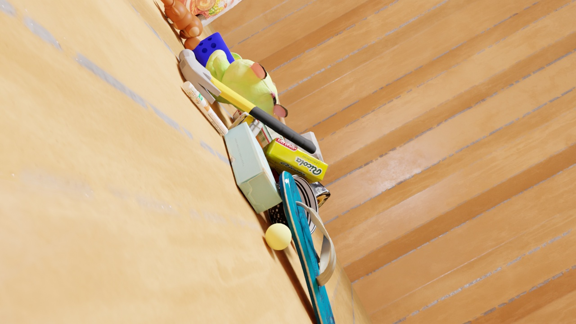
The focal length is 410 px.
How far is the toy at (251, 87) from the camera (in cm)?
88.2
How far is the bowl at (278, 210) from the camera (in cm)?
80.3
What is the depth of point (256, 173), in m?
0.699
